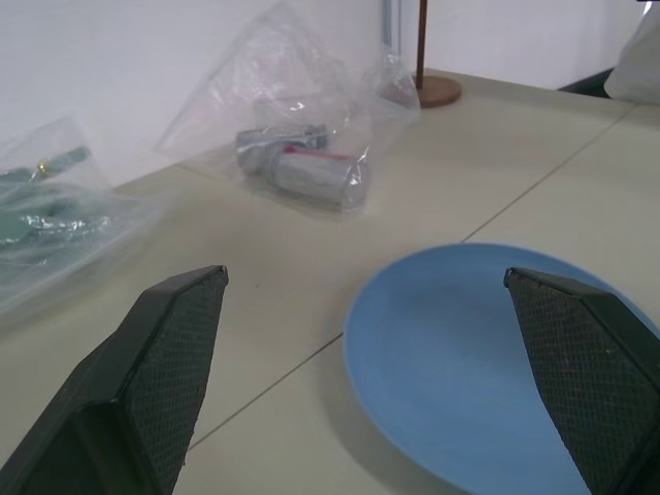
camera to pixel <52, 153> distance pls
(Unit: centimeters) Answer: Pixel <52, 153> sits about 44 centimeters away.
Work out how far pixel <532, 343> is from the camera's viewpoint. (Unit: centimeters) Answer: Depth: 9 centimeters.
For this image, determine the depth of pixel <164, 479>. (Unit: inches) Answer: I'd say 3 inches.
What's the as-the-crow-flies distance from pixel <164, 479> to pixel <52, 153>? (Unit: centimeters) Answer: Just about 49 centimeters.
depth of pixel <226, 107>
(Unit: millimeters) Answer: 553 millimeters.
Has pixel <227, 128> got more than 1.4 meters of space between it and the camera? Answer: No.
